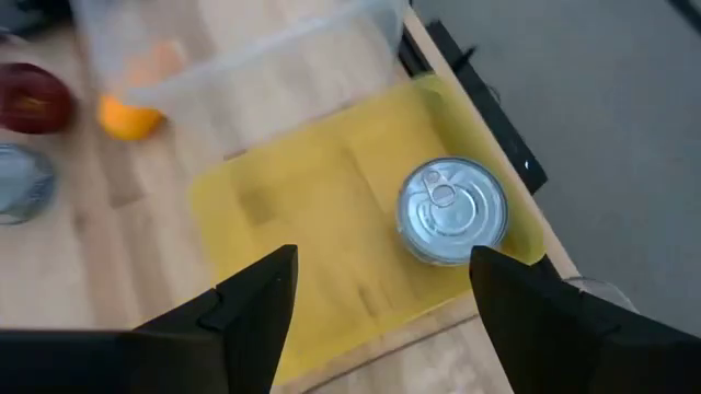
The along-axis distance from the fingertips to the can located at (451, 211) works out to 16.8 cm.
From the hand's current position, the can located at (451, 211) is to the right.
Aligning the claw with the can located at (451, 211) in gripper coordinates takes 7.0 cm right and 5.4 cm down.
